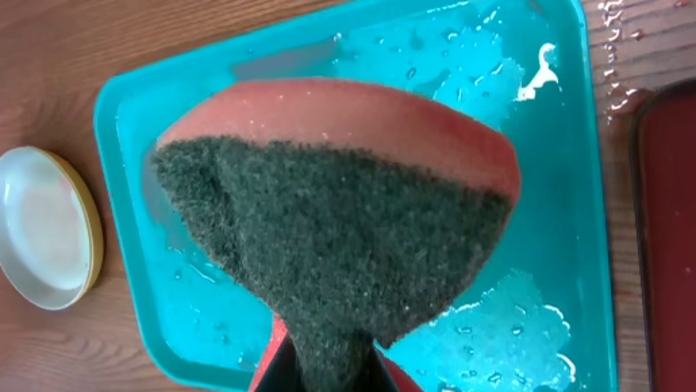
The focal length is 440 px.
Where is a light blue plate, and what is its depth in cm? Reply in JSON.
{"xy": [39, 226], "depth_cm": 51.4}
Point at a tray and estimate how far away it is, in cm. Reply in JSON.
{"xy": [127, 108], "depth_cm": 41.7}
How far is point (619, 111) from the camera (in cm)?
24.3
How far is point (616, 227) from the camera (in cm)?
25.2
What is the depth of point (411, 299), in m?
0.070
